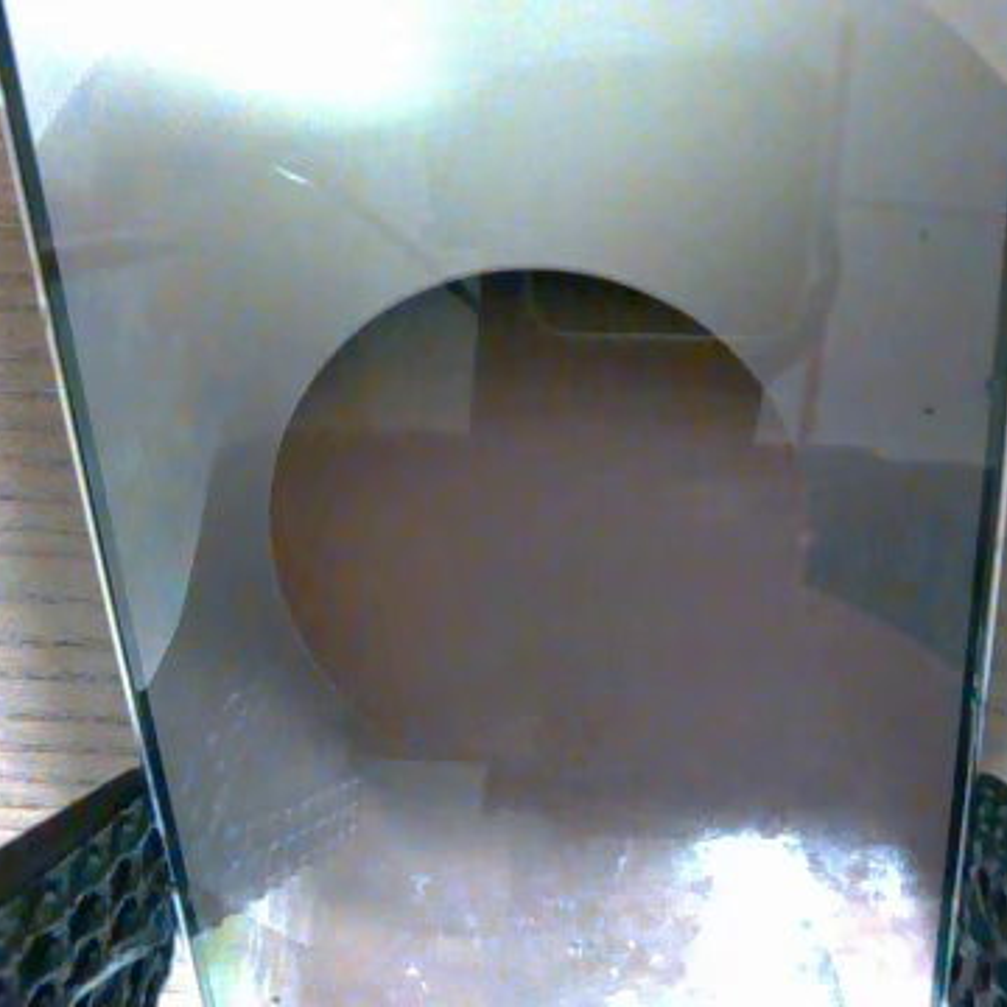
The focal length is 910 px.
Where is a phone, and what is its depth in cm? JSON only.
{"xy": [532, 281], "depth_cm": 7.9}
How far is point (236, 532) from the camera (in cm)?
8.7
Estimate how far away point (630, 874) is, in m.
0.097
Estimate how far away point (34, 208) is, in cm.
7.9
